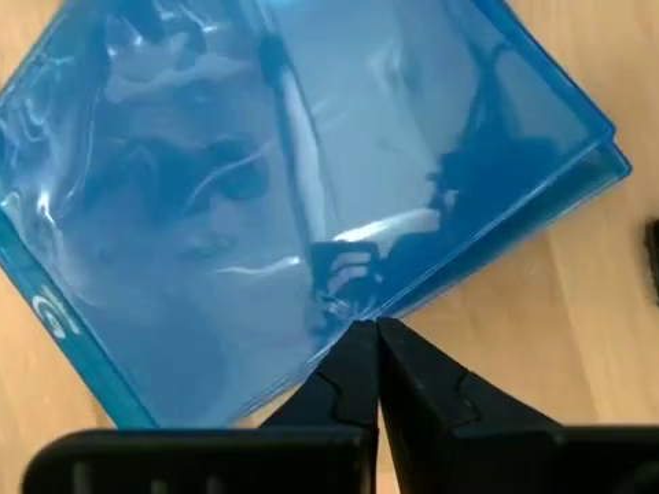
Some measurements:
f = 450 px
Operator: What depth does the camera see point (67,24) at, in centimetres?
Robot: 14.0
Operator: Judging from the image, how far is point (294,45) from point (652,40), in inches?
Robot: 3.7
